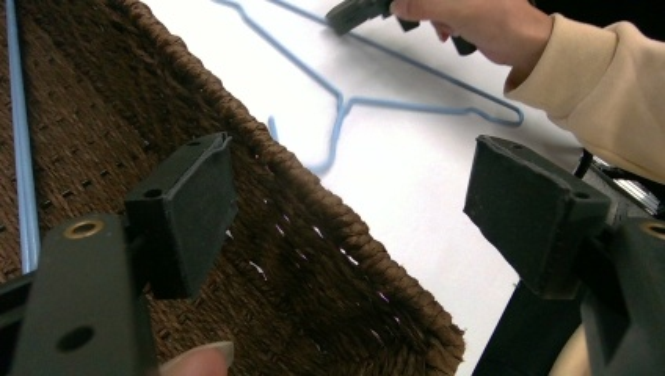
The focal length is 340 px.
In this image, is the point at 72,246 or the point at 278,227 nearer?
the point at 72,246

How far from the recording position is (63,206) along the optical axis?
19.6 centimetres

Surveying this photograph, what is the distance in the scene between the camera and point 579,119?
0.317 meters

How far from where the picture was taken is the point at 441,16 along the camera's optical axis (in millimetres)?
285

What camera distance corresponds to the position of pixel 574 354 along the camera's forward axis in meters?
0.293

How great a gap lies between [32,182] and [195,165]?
0.173m

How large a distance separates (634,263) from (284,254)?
0.123 meters

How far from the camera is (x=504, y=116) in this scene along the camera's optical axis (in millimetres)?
381

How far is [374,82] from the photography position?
1.125 ft

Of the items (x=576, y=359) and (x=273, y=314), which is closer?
(x=273, y=314)

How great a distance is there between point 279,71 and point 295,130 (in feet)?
0.228

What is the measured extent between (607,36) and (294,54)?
0.898 feet

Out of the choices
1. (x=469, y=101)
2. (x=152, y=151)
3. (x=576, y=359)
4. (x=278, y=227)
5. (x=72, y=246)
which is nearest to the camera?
(x=72, y=246)

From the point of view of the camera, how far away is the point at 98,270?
6.0cm

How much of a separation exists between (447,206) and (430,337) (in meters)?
0.200

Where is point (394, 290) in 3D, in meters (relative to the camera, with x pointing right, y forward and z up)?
(0.020, 0.107, -0.033)

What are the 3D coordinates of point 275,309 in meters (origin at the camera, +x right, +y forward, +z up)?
(-0.033, 0.201, -0.073)

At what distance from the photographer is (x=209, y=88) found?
125 millimetres

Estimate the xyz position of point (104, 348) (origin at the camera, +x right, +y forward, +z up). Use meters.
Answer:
(-0.032, 0.047, -0.023)

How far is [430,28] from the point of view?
42.7 cm

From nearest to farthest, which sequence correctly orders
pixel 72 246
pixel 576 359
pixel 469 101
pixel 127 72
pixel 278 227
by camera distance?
1. pixel 72 246
2. pixel 278 227
3. pixel 127 72
4. pixel 576 359
5. pixel 469 101

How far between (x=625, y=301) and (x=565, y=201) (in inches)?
0.84

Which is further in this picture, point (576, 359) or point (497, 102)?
point (497, 102)
